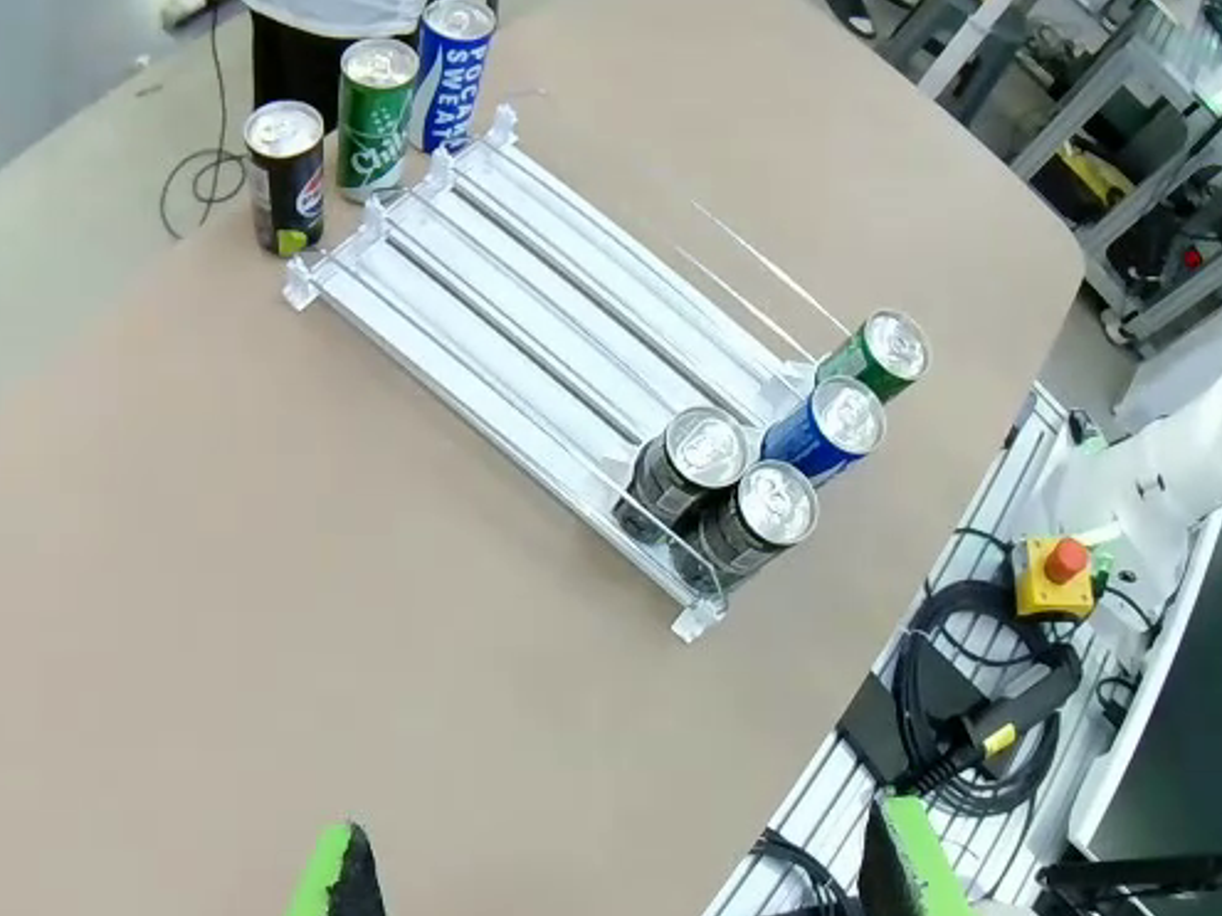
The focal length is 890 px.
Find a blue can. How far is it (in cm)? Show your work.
Pixel: (835, 425)
Edge pixels: (801, 406), (853, 462)
Apparent size = sqrt((853 - 801)^2 + (462 - 406)^2) = 76 px
Physical size: about 4.6 cm
Distance from the camera = focal length * physical size / apparent size = 890 * 4.6 / 76 = 53.9 cm
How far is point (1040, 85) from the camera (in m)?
2.42
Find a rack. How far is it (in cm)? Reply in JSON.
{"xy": [490, 277], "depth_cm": 63.9}
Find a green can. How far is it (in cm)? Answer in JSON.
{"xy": [381, 67], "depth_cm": 52.0}
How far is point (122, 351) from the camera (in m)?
0.56
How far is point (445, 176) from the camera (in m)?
0.65
